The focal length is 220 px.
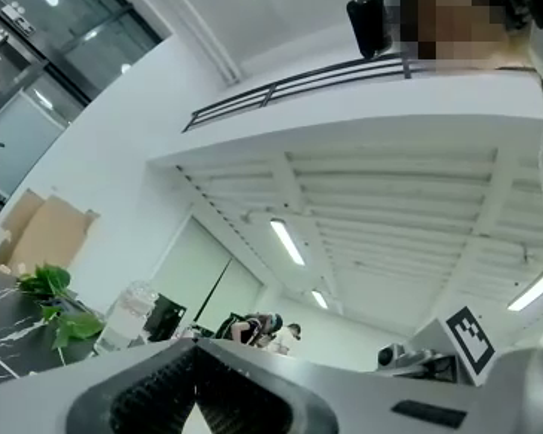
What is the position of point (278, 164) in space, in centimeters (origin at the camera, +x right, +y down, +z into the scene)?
(8.8, -54.5, 237.9)

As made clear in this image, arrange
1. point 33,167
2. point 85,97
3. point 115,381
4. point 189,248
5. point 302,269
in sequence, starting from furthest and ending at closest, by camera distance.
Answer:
point 302,269 → point 189,248 → point 85,97 → point 33,167 → point 115,381

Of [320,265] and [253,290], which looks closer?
[320,265]

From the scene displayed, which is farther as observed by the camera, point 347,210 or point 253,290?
point 253,290

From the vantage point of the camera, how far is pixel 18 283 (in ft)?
1.03

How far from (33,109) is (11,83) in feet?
1.59

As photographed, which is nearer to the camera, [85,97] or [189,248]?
[85,97]

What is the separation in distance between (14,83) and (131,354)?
380.2 centimetres

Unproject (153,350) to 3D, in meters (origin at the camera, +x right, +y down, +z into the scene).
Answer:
(-0.048, 0.060, 0.080)

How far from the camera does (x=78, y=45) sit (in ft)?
6.65

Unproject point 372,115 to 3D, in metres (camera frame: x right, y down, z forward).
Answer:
(0.711, -0.678, 1.516)

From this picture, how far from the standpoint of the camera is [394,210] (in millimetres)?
2553

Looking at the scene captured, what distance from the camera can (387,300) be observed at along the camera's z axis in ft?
14.36

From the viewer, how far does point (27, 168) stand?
170.9 centimetres

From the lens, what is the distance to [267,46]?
3.45 meters

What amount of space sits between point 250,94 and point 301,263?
8.864 ft

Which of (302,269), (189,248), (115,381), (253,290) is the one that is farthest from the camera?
(253,290)

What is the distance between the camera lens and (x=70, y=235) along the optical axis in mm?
2009

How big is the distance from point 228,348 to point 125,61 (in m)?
4.28

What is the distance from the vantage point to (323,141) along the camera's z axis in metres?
1.81

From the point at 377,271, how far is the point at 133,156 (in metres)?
4.18

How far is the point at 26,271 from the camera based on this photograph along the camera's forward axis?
1.47m

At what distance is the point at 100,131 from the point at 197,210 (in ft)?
6.77
